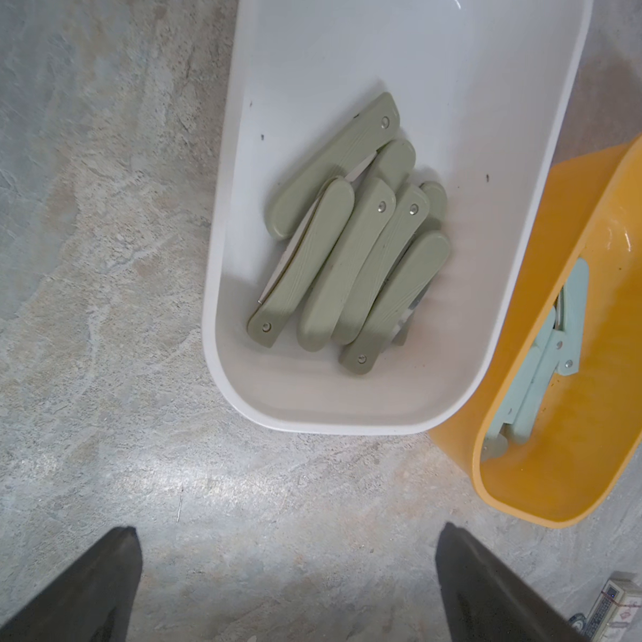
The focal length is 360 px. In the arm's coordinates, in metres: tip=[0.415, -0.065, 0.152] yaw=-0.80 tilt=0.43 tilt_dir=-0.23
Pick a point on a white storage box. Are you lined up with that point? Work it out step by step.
White storage box: at (473, 65)
Going straight down, the gripper lands at: (234, 416)
Gap right in the image: about 0.163 m
Gap up in the image: about 0.168 m
Image right, in the arm's axes = (cos(yaw), sin(yaw)) = (cos(-0.80), sin(-0.80)) = (0.697, -0.717)
Image up, in the arm's axes = (-sin(yaw), cos(yaw)) = (0.717, 0.697)
Move = gap right * image right + gap up * image up = 0.163 * (0.697, -0.717) + 0.168 * (0.717, 0.697) = (0.234, 0.000) m
New position = tip + move = (0.415, -0.065) + (0.234, 0.000) = (0.649, -0.065) m
Distance to move = sqrt(0.234^2 + 0.000^2) = 0.234 m
Lined up (within 0.02 m)? 0.234 >= 0.02, so no
